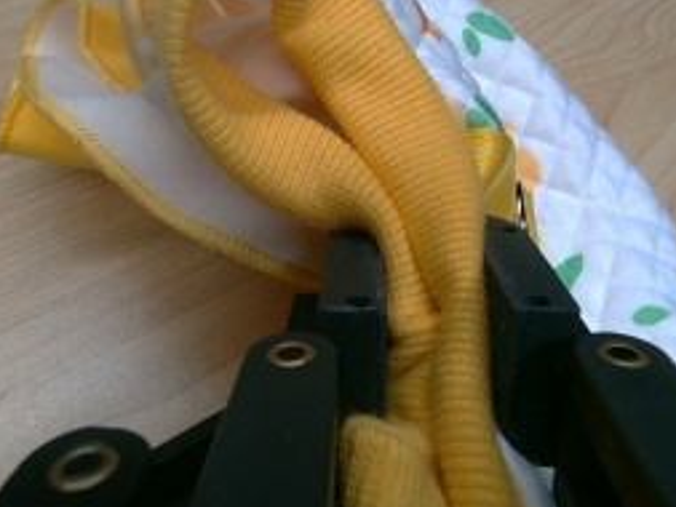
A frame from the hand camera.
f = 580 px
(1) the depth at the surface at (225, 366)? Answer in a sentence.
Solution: The estimated depth of the surface at (225, 366) from the camera is 15.7 cm.
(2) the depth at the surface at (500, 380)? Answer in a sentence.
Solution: The estimated depth of the surface at (500, 380) from the camera is 8.0 cm.
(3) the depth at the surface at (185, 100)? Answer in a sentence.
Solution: The estimated depth of the surface at (185, 100) from the camera is 8.8 cm.
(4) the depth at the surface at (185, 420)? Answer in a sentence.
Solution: The estimated depth of the surface at (185, 420) from the camera is 14.9 cm.
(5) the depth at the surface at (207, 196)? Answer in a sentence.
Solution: The estimated depth of the surface at (207, 196) from the camera is 10.5 cm.
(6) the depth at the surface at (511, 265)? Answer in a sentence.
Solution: The estimated depth of the surface at (511, 265) from the camera is 8.6 cm.
